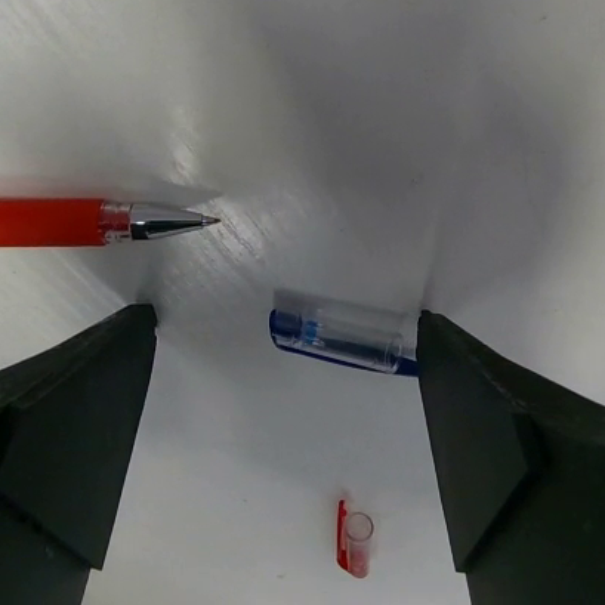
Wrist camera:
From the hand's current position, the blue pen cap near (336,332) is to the right.
